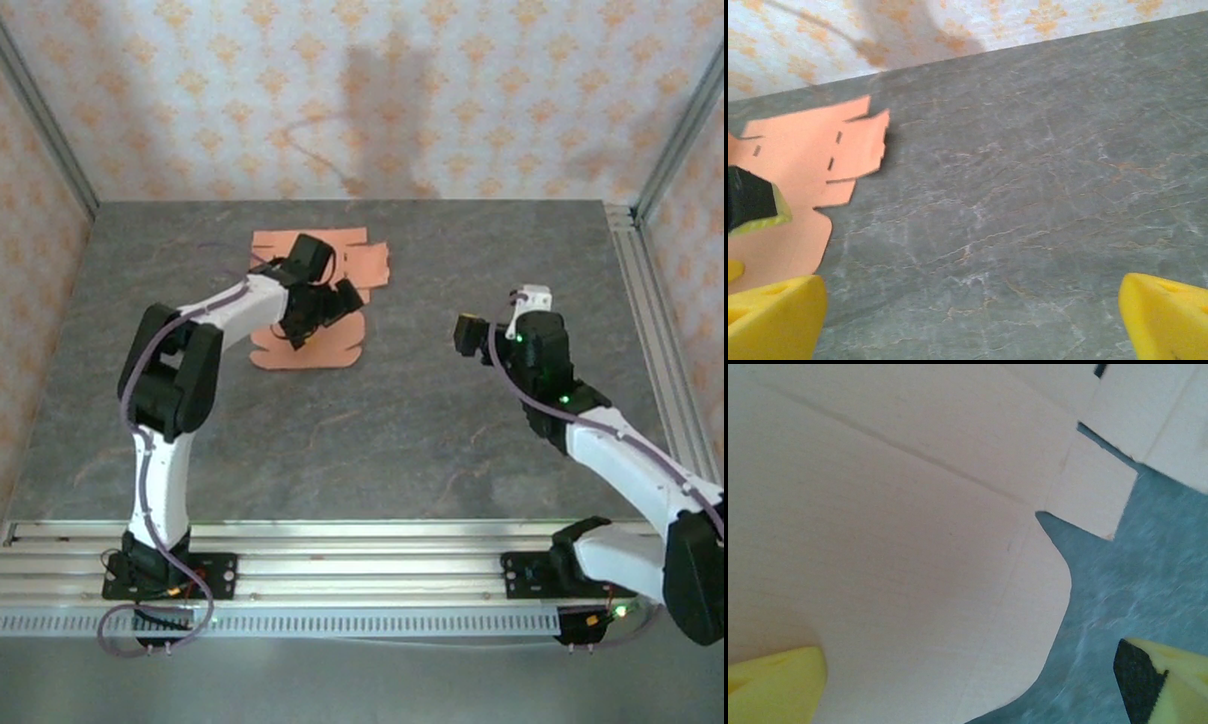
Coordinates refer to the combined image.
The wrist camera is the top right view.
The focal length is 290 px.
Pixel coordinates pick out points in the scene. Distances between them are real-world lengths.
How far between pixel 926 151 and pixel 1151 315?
320mm

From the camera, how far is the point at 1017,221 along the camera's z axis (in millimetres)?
284

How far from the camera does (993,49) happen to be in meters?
0.48

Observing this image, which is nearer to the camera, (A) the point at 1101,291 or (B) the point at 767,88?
(A) the point at 1101,291

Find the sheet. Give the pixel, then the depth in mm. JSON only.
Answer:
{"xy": [803, 165], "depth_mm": 414}

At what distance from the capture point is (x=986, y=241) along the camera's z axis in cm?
27.9

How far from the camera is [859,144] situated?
1.348 feet

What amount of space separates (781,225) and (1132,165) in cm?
40.4

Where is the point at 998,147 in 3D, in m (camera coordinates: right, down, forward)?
(0.033, -0.035, 0.346)

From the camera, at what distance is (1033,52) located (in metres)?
0.45

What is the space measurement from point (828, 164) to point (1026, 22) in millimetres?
355

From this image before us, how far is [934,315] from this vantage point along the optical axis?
24.9 centimetres

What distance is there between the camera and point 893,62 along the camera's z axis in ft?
1.66

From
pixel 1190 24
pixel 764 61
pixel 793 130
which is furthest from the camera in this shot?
pixel 764 61

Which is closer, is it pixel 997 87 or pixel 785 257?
pixel 785 257

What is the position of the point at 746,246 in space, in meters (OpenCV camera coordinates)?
(-0.268, 0.083, 0.346)

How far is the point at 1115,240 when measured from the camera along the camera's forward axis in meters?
0.25

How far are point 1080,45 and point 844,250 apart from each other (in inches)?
16.68
